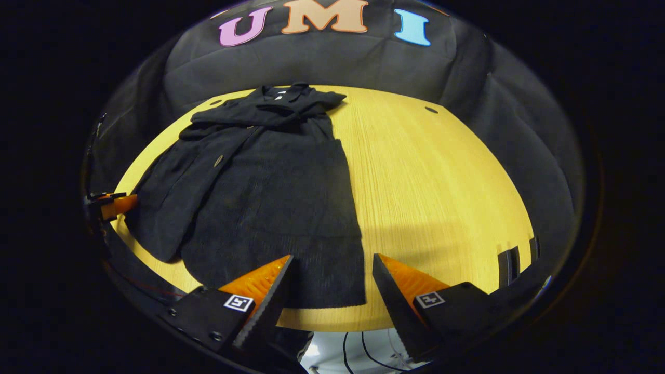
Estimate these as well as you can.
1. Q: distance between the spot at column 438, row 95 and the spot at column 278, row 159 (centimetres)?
82.2
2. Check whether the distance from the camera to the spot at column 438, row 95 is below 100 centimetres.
Yes.
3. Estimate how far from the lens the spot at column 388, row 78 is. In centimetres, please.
51.9
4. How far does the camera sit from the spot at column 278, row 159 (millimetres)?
236
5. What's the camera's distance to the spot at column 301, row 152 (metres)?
0.246
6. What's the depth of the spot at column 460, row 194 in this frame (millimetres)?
225
